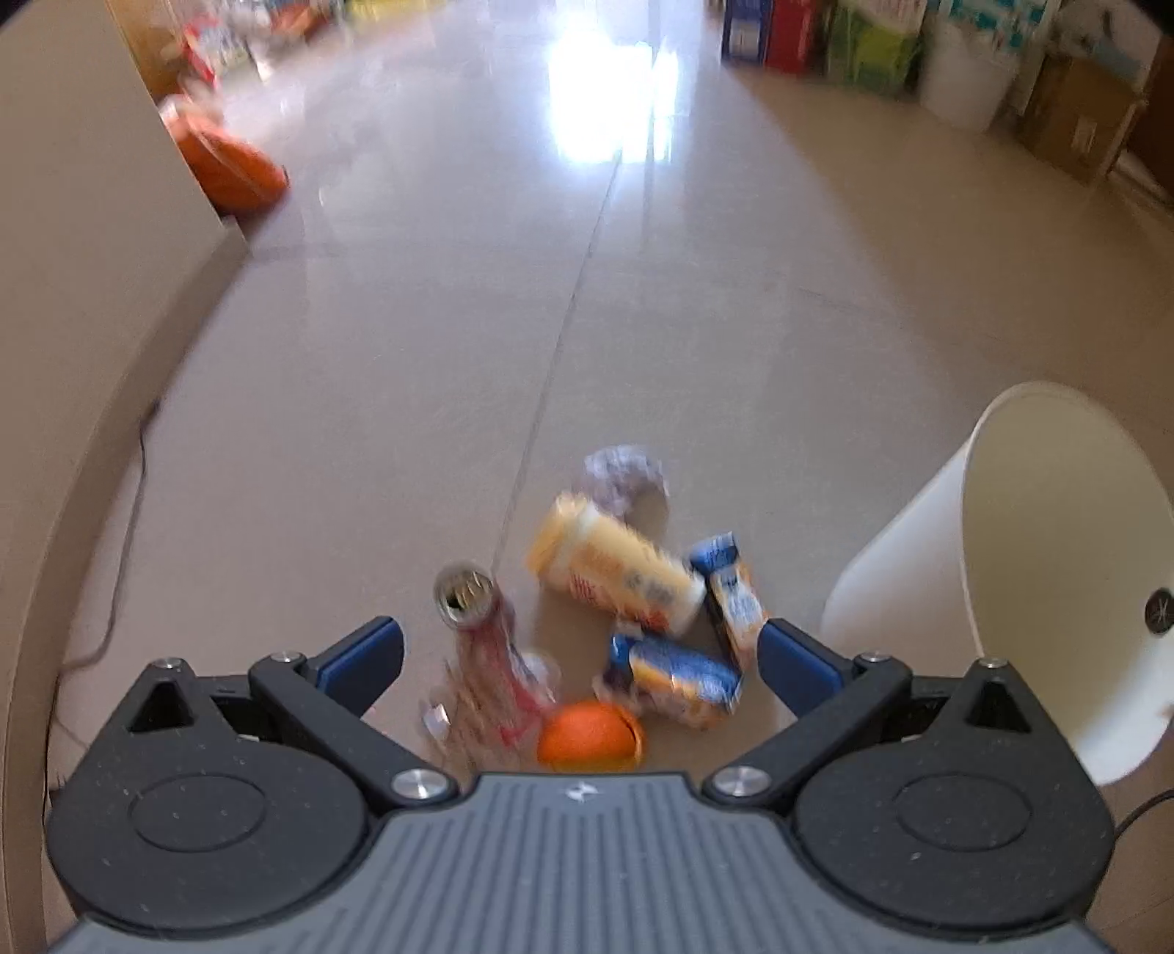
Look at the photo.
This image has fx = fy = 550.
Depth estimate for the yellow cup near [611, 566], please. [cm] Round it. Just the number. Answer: 43
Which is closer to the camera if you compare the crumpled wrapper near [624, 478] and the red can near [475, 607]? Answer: red can
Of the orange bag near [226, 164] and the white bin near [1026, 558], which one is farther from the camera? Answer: orange bag
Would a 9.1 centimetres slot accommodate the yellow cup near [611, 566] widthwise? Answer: yes
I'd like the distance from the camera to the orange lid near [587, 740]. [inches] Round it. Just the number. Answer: 15
